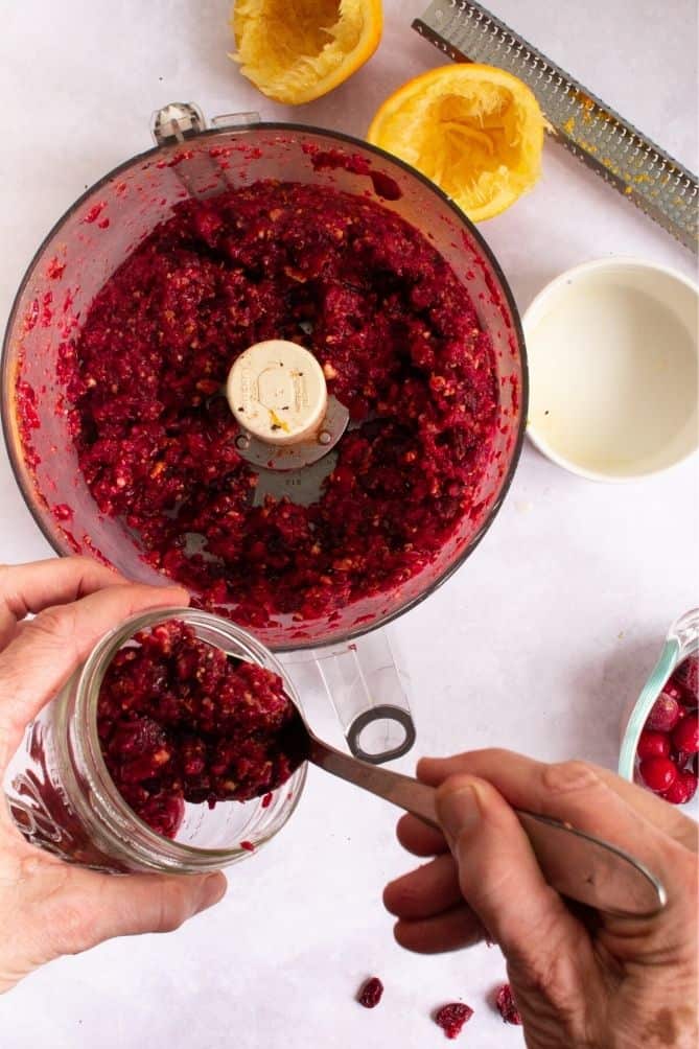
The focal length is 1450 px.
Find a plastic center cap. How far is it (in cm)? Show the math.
Position in the image: (277, 392)
Edges: (253, 346), (303, 440)
Span in pixels = √((303 − 253)² + (440 − 346)²) = 106 px
Physical span ≈ 4.3 cm
Depth = focal length × physical span / span in pixels = 1450 × 4.3 / 106 = 58.8 cm
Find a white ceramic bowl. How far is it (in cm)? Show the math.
Position in the image: (614, 369)
Edges: (614, 481), (616, 258)
Span in pixels = √((616 − 614)² + (481 − 258)²) = 223 px
Physical span ≈ 9.6 cm
Depth = focal length × physical span / span in pixels = 1450 × 9.6 / 223 = 62.4 cm
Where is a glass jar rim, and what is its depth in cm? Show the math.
Position in the image: (98, 768)
Edges: (149, 864), (164, 608)
Span in pixels = √((164 − 149)² + (864 − 608)²) = 256 px
Physical span ≈ 8.3 cm
Depth = focal length × physical span / span in pixels = 1450 × 8.3 / 256 = 47.0 cm
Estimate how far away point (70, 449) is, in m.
0.60
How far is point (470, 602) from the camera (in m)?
0.63
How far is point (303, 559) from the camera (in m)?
0.60
